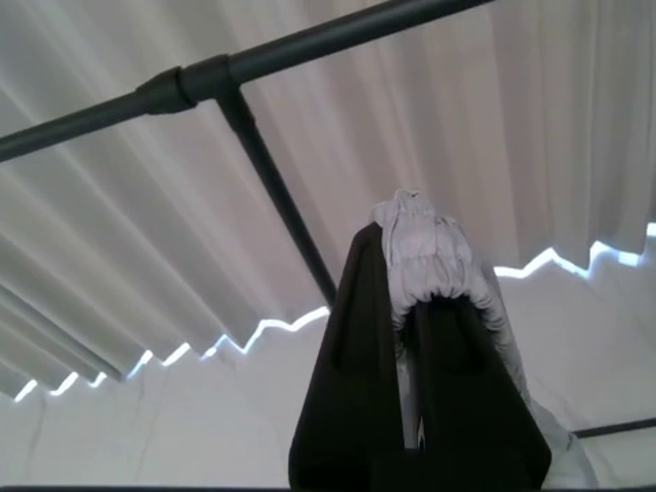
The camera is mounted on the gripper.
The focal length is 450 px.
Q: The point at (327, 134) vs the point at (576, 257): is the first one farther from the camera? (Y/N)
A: N.
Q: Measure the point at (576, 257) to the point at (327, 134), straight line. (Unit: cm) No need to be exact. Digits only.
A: 89
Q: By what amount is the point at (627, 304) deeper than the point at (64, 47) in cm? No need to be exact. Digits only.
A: 27
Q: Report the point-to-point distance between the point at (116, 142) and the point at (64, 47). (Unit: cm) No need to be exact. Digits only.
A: 25
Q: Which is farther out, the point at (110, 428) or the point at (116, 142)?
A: point at (110, 428)
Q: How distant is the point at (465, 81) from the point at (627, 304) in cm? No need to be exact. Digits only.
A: 83
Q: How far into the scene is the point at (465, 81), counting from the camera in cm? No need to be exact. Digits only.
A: 104
